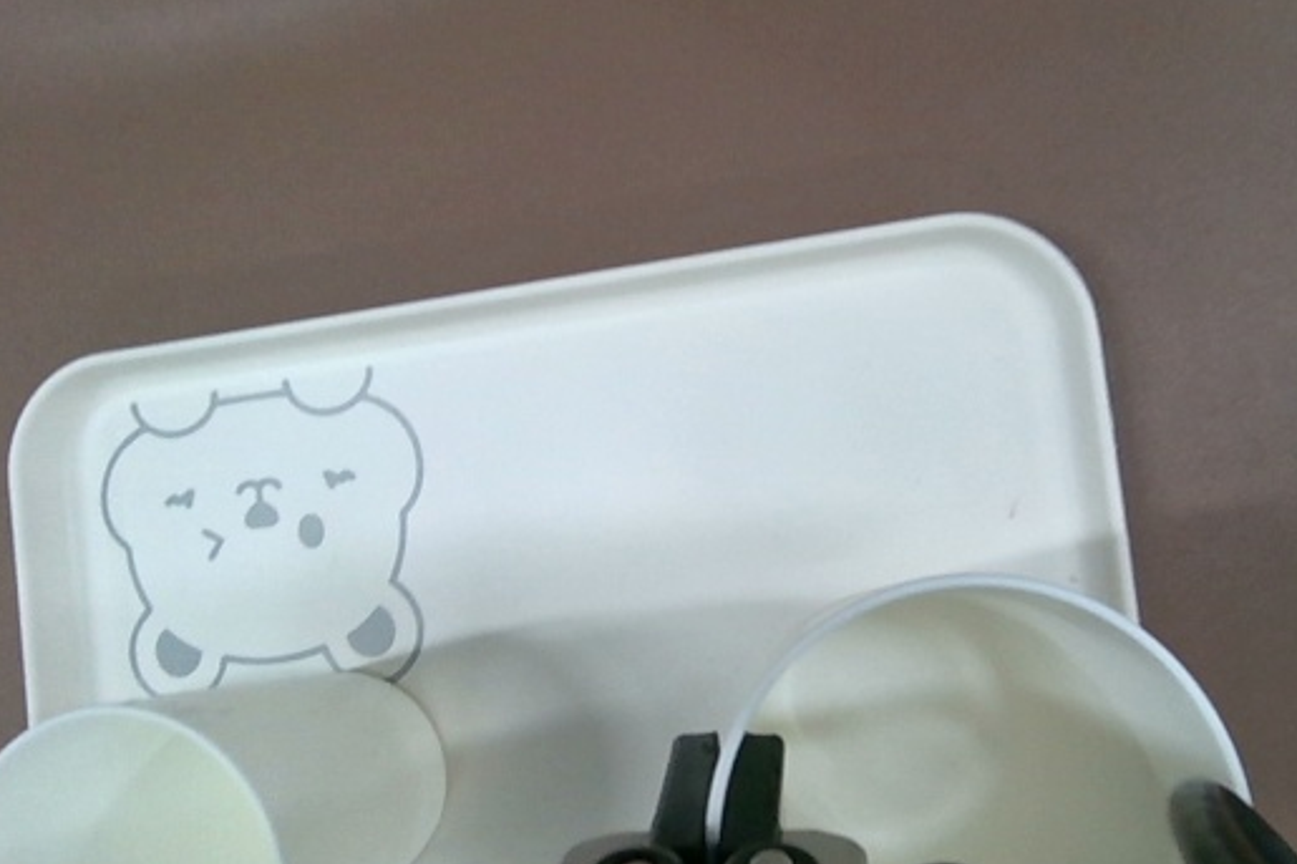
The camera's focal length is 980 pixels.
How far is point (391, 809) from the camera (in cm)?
23.6
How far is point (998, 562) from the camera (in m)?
0.249
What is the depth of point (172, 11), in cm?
29.6
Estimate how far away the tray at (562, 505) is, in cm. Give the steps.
Actual size ≈ 31.5 cm
Edges: (25, 673), (1118, 492)
Size in pixels = √((1118 - 25)² + (673 - 492)²) = 1108 px
Depth = focal length · actual size / size in pixels = 980 · 31.5 / 1108 = 27.9 cm
